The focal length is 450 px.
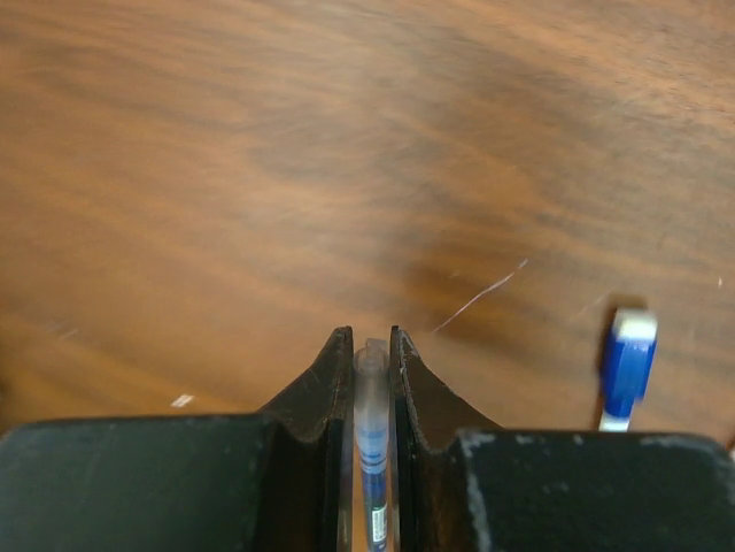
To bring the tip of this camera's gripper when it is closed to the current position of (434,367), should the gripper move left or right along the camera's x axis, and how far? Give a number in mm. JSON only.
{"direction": "right", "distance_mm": 25}

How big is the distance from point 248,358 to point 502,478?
19.3 cm

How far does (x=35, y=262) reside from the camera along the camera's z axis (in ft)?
0.748

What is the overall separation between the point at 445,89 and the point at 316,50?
47mm

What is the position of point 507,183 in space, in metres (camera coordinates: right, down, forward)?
(0.044, -0.034, 0.153)

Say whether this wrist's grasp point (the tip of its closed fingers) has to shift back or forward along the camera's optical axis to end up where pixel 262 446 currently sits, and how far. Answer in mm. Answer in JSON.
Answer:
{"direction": "back", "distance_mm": 113}

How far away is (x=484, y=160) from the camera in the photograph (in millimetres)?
153

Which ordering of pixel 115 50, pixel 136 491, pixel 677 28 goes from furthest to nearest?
1. pixel 115 50
2. pixel 677 28
3. pixel 136 491

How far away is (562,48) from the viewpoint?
0.136 m

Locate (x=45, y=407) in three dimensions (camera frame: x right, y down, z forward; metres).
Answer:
(-0.197, 0.074, 0.266)

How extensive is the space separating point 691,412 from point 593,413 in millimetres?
33

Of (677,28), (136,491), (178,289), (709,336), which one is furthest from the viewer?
(178,289)

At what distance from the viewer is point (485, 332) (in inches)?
6.83

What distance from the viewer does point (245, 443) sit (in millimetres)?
33

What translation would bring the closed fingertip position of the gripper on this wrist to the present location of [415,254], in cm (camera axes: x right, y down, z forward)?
(1.6, -2.9, 2.1)

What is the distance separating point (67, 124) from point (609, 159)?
0.217 metres

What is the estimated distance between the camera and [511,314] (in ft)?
0.552

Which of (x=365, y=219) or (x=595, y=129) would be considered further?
(x=365, y=219)

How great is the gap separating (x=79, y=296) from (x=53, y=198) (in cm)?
4.9

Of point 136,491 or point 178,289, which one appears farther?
point 178,289

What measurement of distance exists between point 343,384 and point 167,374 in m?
0.168

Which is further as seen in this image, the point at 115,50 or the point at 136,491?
the point at 115,50

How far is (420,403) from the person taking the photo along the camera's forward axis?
0.084m

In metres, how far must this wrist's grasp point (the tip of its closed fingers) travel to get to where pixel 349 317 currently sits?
0.040

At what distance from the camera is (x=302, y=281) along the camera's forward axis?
7.41 inches

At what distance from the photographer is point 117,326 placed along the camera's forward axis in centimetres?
22.6

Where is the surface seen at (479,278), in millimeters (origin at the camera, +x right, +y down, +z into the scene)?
(38, -2, 167)
